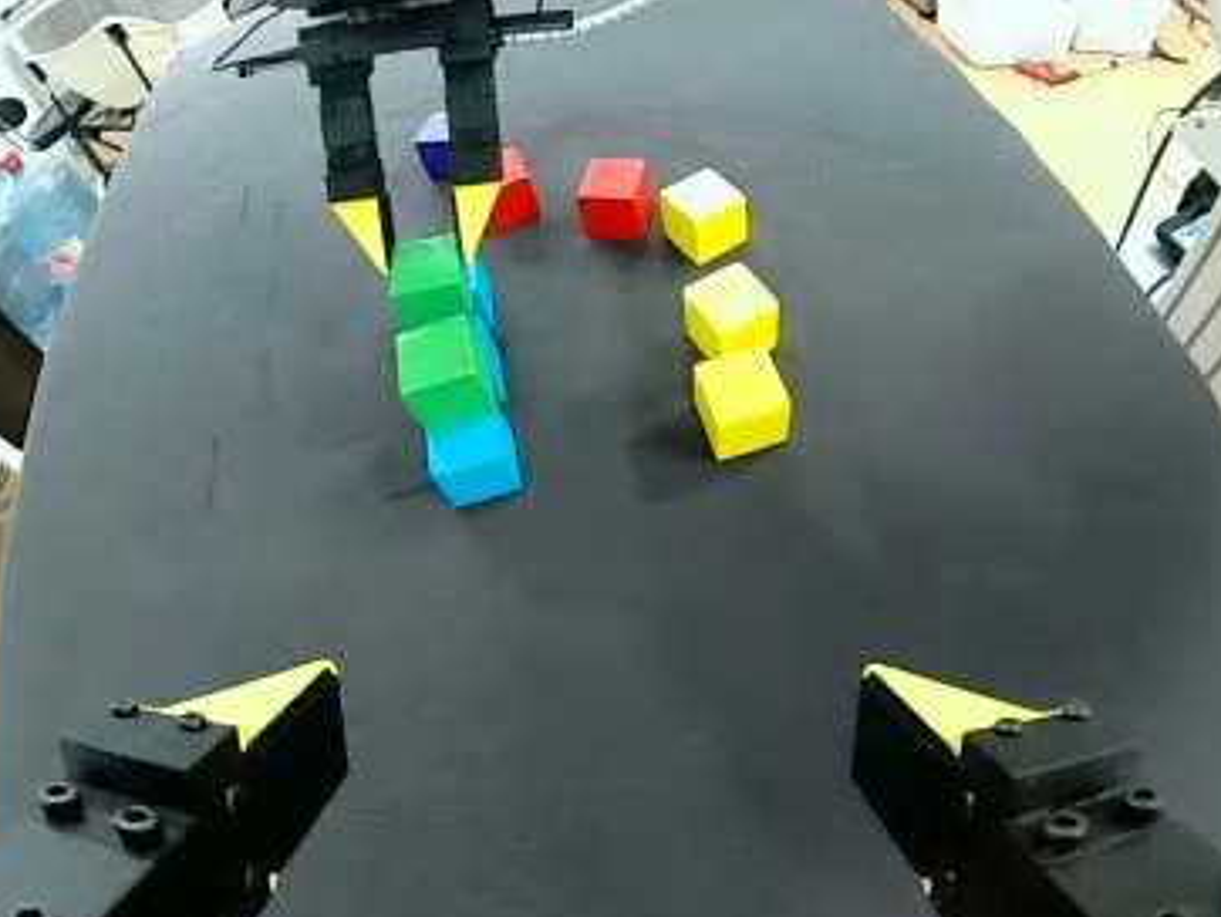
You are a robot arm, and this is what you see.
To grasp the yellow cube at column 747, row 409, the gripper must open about 0.034 meters.
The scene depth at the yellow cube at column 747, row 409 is 0.264 meters.
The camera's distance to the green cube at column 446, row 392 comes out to 0.262 meters.
